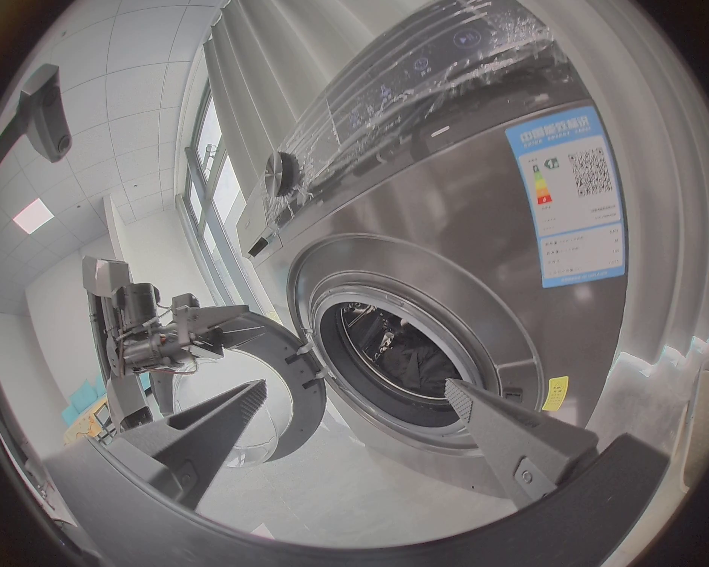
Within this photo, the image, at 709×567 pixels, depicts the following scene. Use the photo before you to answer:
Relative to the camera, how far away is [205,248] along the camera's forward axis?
288.3cm

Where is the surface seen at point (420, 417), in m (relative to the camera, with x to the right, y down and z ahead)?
(0.130, 0.267, 0.332)

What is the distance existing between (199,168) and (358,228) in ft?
9.92

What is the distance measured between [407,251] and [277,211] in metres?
0.19

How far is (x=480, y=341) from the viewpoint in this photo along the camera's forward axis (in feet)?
0.55

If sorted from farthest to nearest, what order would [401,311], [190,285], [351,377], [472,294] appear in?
[190,285] → [351,377] → [401,311] → [472,294]

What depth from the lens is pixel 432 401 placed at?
35.4 cm

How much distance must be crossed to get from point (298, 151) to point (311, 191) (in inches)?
2.01

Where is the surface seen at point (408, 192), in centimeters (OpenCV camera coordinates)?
(4.2, -7.2, 14.3)

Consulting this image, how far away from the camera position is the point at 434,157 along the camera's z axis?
4.62 inches

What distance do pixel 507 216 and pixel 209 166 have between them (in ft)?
8.58

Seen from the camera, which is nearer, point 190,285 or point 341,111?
point 341,111

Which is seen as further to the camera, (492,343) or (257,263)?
(257,263)

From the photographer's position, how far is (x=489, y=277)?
13.3 cm

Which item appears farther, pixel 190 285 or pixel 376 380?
pixel 190 285

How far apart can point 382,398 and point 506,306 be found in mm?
370

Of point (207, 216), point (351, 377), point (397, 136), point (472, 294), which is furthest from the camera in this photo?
point (207, 216)

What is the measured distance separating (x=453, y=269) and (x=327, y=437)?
878mm

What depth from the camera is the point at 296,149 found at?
7.56 inches

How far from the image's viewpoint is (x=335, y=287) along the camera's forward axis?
0.904 feet

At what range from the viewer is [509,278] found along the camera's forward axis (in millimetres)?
123

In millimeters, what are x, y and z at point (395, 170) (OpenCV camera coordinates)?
(32, -89, 139)

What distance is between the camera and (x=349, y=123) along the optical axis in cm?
13.7
